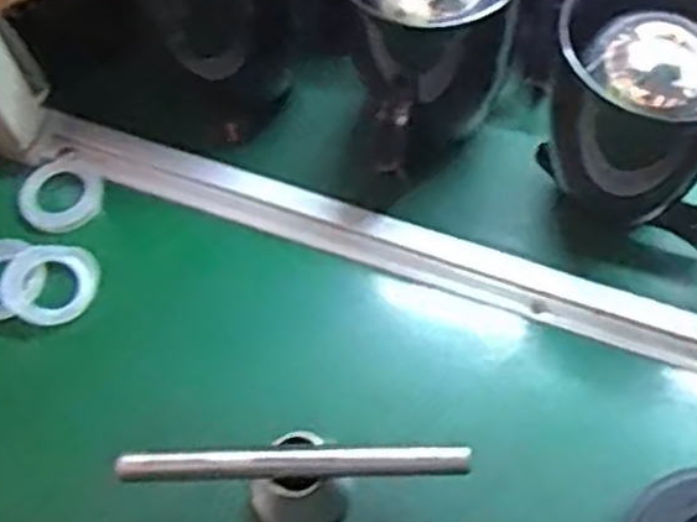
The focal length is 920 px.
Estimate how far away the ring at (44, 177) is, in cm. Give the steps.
Edges: (17, 194), (103, 194)
True size ≈ 6.5 cm
Apparent size = 103 - 17 = 86 px
Distance from the camera = focal length * true size / apparent size = 920 * 6.5 / 86 = 69.5 cm
